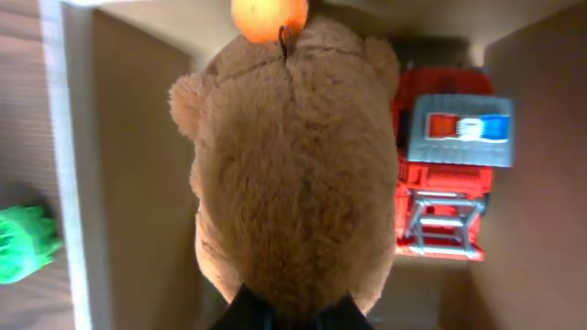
Q: how far between pixel (144, 196) and the brown teddy bear at (293, 165)
1. 0.160 metres 2. 0.102 metres 3. 0.251 metres
A: 2
Q: Would the brown teddy bear at (293, 165) be more than 0.03 metres from the camera in this shot?
1. Yes 2. No
A: 1
Q: depth of the red toy truck at (450, 174)
1. 0.711 metres 2. 0.390 metres 3. 0.118 metres 4. 0.214 metres
A: 3
Q: How far away does pixel (144, 196) sit from the point where this was shot?
1. 0.082 metres 2. 0.141 metres 3. 0.048 metres 4. 0.241 metres
A: 2
Q: Is pixel (22, 91) out past 0.3 metres from the camera?
1. No 2. Yes
A: 1
